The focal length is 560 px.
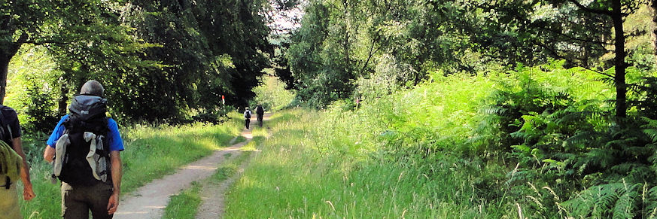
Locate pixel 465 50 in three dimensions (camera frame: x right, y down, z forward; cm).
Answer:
(214, -93, 945)

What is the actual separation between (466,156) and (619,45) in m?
2.65

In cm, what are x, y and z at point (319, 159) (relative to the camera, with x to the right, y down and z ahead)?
(-19, 96, 1071)

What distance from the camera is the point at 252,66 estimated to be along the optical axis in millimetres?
37305

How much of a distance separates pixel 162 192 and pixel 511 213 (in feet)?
20.7

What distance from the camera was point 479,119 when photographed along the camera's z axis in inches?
362

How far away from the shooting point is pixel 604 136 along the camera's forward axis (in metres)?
7.14

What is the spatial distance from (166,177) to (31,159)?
12.0 ft

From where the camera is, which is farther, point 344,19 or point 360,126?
point 344,19

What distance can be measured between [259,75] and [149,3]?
61.0ft

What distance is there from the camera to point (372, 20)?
83.0 feet

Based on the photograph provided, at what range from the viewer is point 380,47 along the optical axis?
25.4 metres

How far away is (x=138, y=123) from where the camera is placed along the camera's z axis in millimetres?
22357

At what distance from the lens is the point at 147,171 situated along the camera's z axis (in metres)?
12.0

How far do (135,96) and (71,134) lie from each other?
2049cm

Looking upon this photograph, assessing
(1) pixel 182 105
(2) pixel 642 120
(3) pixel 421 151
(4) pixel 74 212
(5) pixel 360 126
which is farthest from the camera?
(1) pixel 182 105

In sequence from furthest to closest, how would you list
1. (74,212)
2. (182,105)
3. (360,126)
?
1. (182,105)
2. (360,126)
3. (74,212)

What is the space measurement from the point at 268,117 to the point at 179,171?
3782 cm

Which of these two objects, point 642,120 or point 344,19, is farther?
point 344,19

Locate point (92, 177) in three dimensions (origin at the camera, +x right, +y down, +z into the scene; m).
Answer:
(-1.87, 0.54, 4.23)

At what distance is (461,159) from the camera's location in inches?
324

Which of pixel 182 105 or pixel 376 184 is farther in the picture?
pixel 182 105

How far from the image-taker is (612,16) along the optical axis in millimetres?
7489
